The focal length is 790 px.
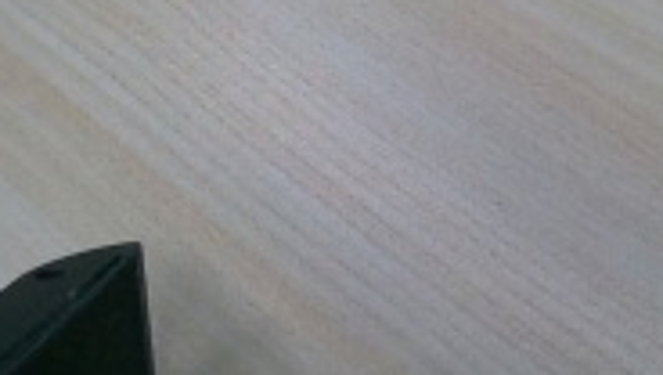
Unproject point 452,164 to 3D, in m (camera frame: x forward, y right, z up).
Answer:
(0.116, 0.018, 0.003)

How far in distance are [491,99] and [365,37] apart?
0.023 meters

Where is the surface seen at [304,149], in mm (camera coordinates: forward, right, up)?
(120, -4, 6)

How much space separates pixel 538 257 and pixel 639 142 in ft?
0.082

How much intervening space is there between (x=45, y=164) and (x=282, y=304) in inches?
1.72

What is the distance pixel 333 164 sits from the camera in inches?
4.66

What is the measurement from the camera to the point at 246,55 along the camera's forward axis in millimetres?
130

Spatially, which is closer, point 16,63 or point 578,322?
point 578,322

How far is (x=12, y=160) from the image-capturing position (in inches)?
4.94

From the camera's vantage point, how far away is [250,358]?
10.6cm

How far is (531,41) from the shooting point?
0.409ft

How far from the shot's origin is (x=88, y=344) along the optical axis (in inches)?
2.94

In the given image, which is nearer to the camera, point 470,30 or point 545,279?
point 545,279

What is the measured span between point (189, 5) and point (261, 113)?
0.026 m

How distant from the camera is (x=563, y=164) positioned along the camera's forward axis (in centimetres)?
11.4

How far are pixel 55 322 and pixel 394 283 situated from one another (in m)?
0.050

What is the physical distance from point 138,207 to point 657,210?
0.075 meters

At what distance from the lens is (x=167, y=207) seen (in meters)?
0.118

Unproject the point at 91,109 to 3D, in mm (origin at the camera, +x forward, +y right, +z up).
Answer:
(128, -36, 12)

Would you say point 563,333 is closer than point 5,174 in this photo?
Yes

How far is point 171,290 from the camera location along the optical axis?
11.2 centimetres
